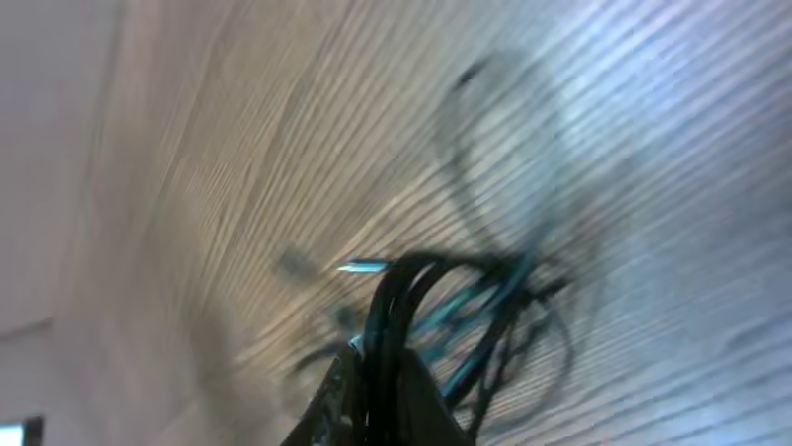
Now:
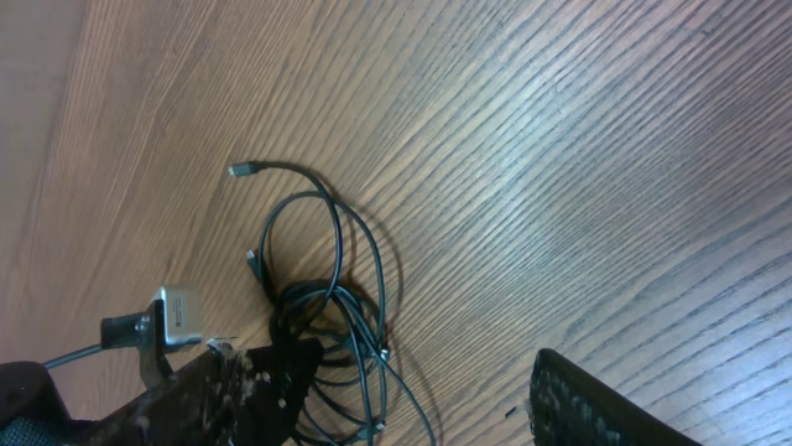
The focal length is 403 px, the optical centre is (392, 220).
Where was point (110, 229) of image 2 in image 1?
[164, 177]
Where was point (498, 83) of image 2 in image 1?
out of view
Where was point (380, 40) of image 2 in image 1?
out of view
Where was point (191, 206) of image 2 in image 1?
[247, 153]
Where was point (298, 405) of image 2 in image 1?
moved
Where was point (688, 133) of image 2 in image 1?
out of view
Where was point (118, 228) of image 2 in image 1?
[171, 175]
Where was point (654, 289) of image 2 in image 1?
out of view
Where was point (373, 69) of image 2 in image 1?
out of view
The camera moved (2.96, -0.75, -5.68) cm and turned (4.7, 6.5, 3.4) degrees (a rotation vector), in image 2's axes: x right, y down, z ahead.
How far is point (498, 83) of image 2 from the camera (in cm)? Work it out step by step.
Same point in image 1: out of view, so can't triangulate
Depth ≈ 24.9 cm
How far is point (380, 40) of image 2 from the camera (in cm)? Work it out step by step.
Same point in image 1: out of view, so can't triangulate
Depth ≈ 28.0 cm
